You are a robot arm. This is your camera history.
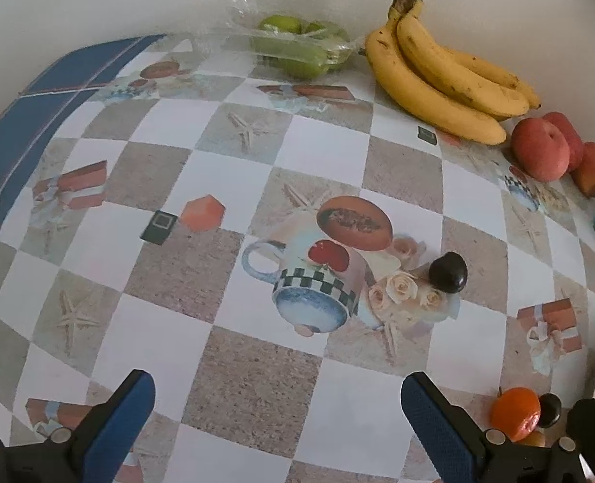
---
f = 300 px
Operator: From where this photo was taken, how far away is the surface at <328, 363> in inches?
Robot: ~6.3 in
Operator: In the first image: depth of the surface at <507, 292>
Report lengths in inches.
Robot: ~7.4 in
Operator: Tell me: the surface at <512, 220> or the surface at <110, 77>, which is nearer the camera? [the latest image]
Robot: the surface at <512, 220>
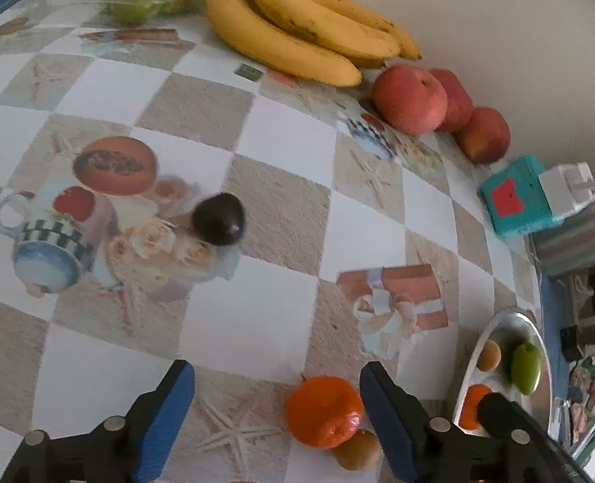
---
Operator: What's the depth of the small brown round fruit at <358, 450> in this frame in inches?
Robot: ~4.8 in
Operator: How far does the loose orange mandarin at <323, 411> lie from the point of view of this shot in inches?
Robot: ~4.5 in
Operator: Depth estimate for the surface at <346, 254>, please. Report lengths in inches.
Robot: ~7.3 in
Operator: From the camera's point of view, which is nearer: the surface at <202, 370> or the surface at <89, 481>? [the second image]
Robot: the surface at <89, 481>
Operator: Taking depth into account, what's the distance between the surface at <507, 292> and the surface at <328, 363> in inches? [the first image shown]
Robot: ~6.0 in
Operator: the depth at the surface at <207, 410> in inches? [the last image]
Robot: ~4.7 in
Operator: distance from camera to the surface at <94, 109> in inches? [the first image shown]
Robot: ~9.8 in
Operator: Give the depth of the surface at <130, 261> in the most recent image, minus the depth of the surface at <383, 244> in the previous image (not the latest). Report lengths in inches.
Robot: -2.6 in
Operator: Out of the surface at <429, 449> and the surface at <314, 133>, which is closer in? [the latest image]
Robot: the surface at <429, 449>
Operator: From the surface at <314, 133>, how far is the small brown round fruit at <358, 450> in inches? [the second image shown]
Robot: ~8.1 in
